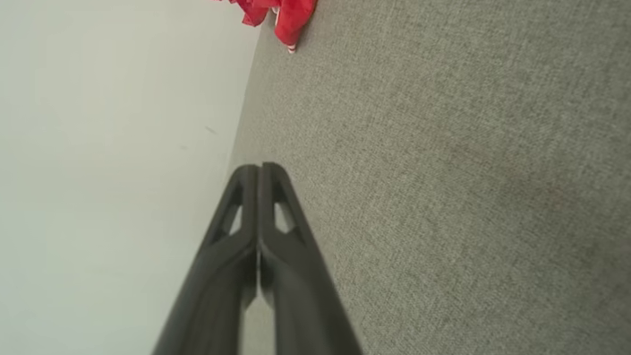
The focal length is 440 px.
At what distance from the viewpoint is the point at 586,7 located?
0.426ft

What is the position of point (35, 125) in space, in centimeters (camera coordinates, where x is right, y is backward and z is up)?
(-36.1, -53.7, 6.8)

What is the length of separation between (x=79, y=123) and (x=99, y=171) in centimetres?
7.3

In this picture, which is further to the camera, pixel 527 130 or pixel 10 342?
pixel 10 342

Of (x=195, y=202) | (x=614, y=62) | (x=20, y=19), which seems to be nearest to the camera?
(x=614, y=62)

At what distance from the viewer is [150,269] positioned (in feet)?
2.22

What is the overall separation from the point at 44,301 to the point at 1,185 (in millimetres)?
199

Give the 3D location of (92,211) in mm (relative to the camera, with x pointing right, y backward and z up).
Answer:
(-319, -608, -48)

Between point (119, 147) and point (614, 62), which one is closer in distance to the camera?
point (614, 62)

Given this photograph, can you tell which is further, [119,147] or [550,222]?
[119,147]

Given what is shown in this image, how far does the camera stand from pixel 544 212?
0.455 feet

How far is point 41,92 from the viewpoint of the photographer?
20.65 inches

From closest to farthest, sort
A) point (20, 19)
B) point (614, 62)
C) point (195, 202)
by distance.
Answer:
1. point (614, 62)
2. point (20, 19)
3. point (195, 202)

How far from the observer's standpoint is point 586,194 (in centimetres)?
12.7

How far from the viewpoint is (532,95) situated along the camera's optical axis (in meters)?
0.14

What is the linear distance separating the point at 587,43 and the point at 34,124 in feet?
1.96

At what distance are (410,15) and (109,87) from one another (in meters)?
0.46

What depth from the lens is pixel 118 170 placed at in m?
0.60

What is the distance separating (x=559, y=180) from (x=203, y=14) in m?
0.51

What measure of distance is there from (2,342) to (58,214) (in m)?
0.24

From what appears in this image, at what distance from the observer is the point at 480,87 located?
166mm

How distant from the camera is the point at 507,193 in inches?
5.96

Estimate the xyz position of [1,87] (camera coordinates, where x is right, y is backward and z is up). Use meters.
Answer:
(-0.387, -0.506, 0.111)
